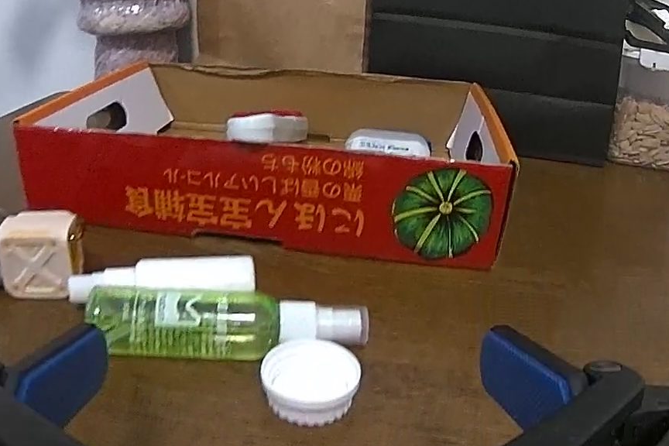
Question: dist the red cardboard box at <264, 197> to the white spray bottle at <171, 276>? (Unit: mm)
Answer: approximately 89 millimetres

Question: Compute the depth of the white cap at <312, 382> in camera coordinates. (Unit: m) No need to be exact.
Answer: approximately 0.23 metres

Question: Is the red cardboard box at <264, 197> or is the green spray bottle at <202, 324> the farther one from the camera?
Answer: the red cardboard box

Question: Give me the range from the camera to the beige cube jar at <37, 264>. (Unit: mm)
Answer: approximately 291 millimetres

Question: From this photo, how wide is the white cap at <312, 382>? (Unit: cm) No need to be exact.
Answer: approximately 4 centimetres

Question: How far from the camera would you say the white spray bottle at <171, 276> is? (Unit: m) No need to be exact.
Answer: approximately 0.28 metres

